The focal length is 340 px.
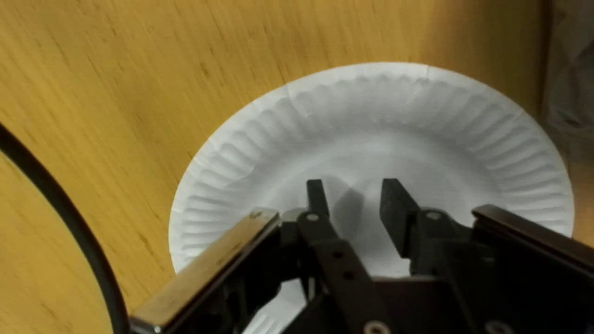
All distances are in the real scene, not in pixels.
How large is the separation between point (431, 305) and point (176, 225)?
15.5 centimetres

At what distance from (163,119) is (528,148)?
7.30 inches

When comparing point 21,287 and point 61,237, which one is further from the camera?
point 21,287

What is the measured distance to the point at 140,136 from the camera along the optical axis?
184mm

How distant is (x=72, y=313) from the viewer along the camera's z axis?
254mm

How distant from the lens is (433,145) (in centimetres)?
17.7

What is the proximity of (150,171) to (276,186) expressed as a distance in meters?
0.073

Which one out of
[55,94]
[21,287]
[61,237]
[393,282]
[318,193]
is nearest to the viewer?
[393,282]

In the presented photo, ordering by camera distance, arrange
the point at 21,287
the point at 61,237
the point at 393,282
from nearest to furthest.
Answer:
the point at 393,282 → the point at 61,237 → the point at 21,287

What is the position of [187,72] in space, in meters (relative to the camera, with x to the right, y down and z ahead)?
(-0.053, -0.047, 0.167)

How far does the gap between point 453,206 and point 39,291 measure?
11.27 inches

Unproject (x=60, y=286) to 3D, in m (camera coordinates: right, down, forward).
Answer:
(-0.167, 0.085, 0.241)

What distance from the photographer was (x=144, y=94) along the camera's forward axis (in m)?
0.173

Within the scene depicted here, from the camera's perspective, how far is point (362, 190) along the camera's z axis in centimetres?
19.5

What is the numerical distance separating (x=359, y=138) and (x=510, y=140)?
0.073 m

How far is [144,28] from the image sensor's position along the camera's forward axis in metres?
0.158

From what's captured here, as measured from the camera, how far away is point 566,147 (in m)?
0.176

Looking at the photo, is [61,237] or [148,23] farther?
[61,237]

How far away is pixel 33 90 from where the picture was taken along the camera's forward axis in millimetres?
173

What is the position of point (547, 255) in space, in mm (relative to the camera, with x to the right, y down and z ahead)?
(73, 26, 100)

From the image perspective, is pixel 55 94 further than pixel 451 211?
No

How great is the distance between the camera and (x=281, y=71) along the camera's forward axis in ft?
0.545
